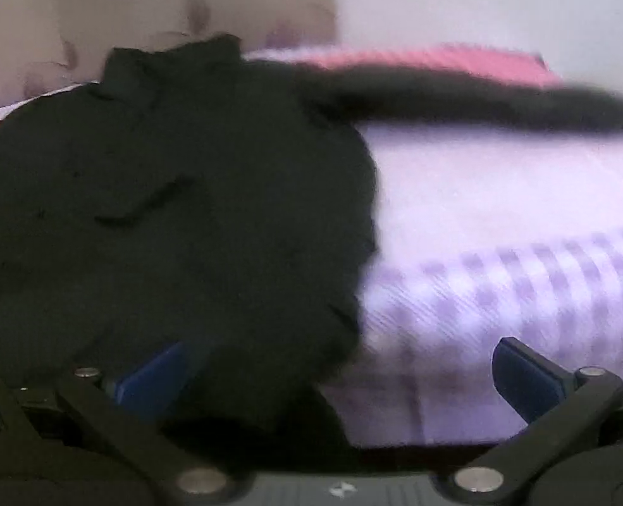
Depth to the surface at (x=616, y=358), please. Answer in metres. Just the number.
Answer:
0.280
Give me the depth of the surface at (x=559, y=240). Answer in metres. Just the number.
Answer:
0.321
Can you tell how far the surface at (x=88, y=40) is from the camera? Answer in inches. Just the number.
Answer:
27.6
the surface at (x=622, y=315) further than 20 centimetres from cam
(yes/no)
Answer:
yes
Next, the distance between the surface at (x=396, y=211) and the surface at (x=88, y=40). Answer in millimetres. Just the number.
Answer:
660
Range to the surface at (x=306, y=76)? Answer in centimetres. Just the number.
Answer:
51.6
